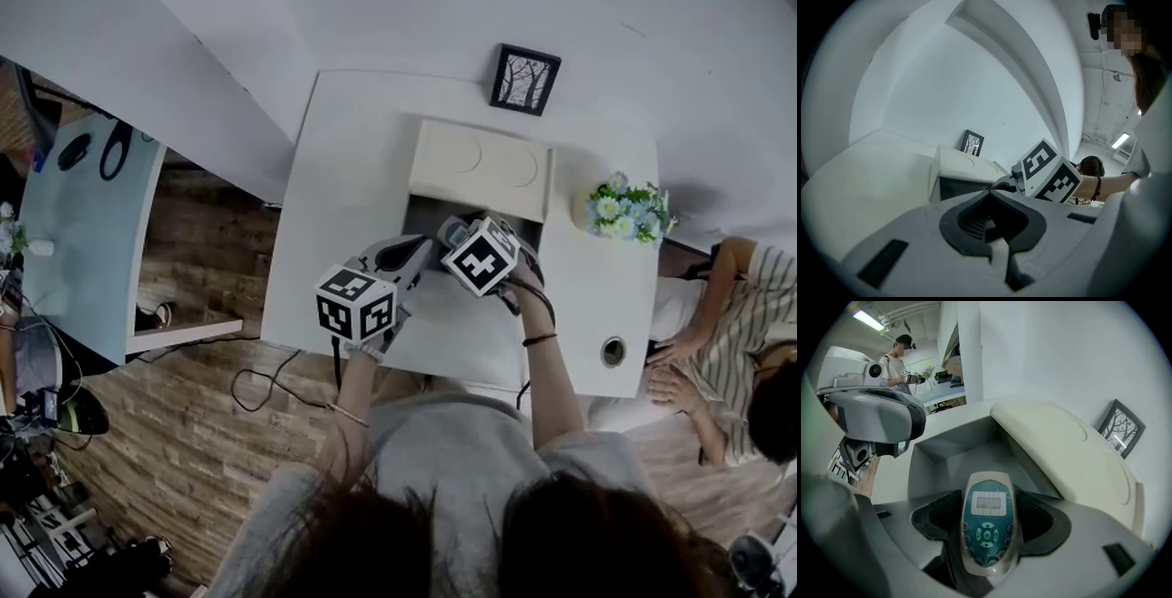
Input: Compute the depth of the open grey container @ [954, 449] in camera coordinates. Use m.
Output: 0.146 meters
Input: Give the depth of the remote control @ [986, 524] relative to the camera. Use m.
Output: 0.065 meters
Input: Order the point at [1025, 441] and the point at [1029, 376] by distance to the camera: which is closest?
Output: the point at [1025, 441]
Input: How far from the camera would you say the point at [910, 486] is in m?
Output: 0.072 meters
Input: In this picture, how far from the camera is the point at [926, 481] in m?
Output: 0.105 meters
